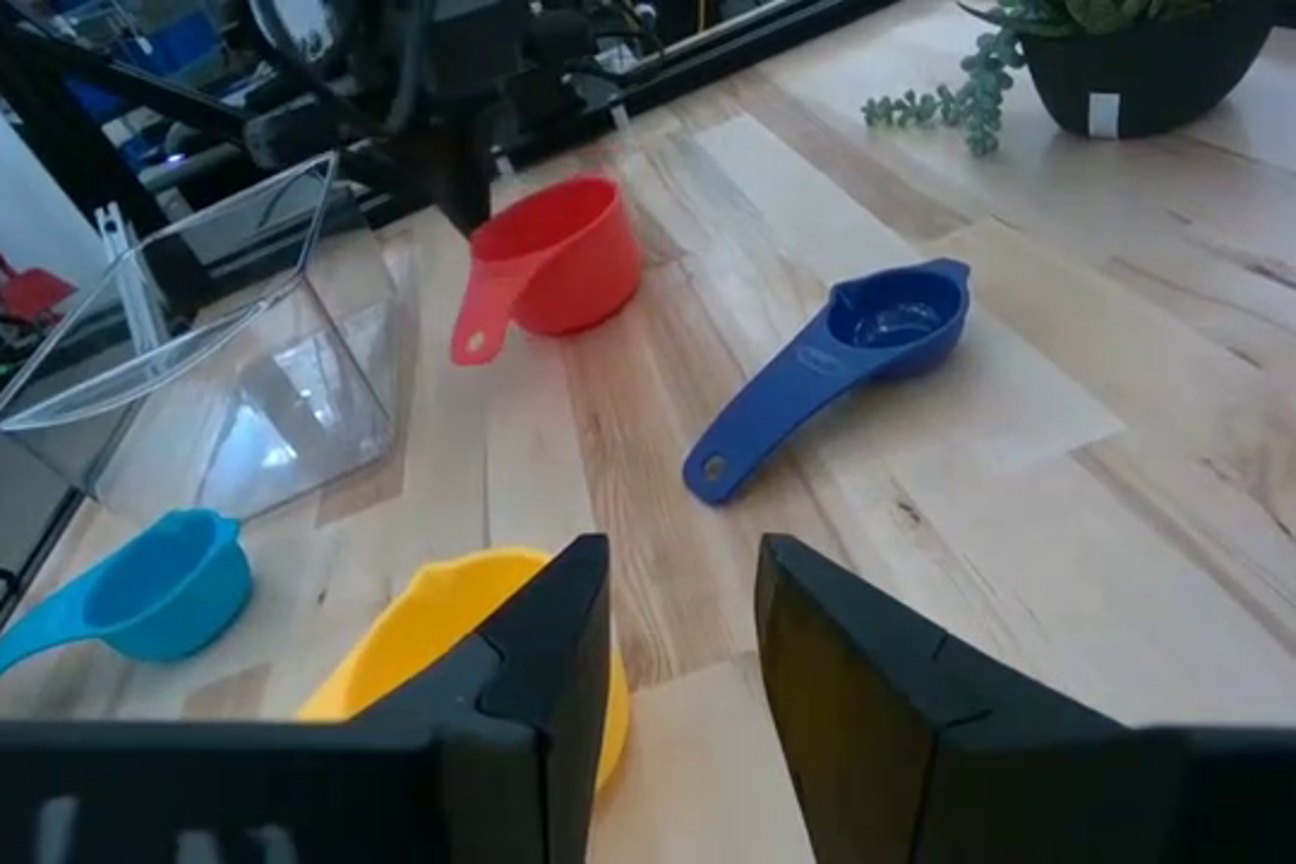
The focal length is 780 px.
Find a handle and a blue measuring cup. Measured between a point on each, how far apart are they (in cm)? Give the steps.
Handle: pixel (819, 368), depth ≈ 28.9 cm
Blue measuring cup: pixel (886, 325), depth ≈ 31.0 cm
Offset in the image plane ≈ 3.8 cm
Depth offset = 31.0 - 28.9 = 2.1 cm
Straight-line distance = √(offset in the image plane² + depth offset²) = √(3.8² + 2.1²) = 4.3 cm
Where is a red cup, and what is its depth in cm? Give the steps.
Position in the image: (558, 253)
Edge pixels: (467, 292), (632, 234)
Apparent size = √((632 - 467)² + (292 - 234)²) = 175 px
True size ≈ 9.2 cm
Distance = focal length · true size / apparent size = 780 · 9.2 / 175 = 41.0 cm
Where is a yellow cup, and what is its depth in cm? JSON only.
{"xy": [462, 589], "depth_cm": 24.0}
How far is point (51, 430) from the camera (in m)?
0.33
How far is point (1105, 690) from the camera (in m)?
0.19
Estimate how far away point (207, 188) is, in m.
0.93
